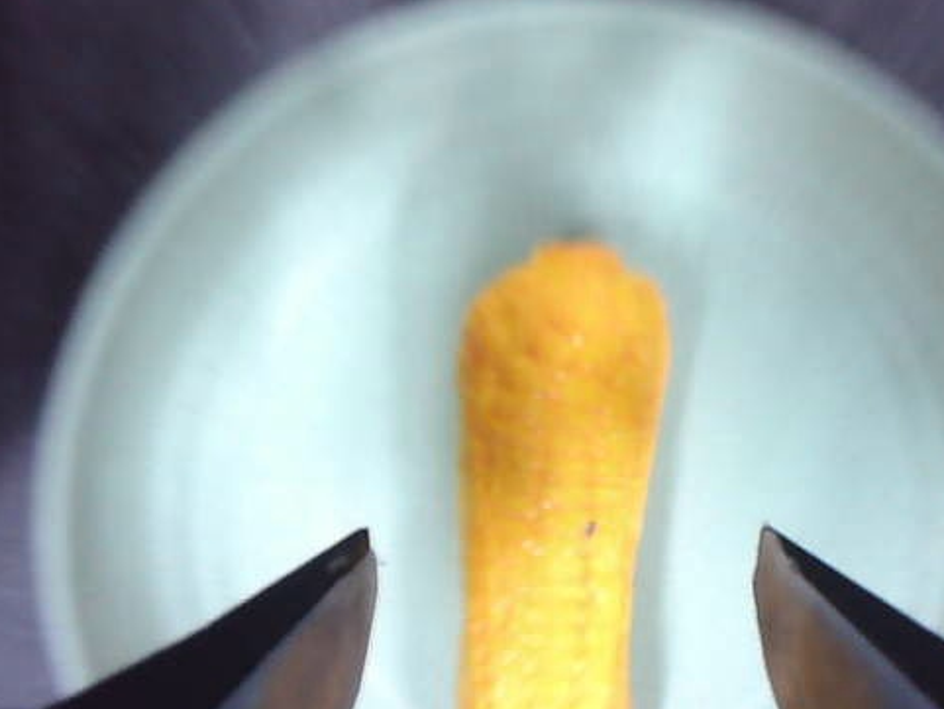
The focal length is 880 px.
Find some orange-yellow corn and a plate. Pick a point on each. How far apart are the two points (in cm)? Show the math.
Orange-yellow corn: at (564, 344), depth ≈ 15.1 cm
Plate: at (882, 393), depth ≈ 19.0 cm
Gap in the image plane ≈ 6.8 cm
Depth gap = 19.0 − 15.1 = 3.9 cm
Distance = √(gap in the image plane² + depth gap²) = √(6.8² + 3.9²) = 7.8 cm
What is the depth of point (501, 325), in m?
0.154
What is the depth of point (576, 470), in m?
0.152
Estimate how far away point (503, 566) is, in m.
0.155
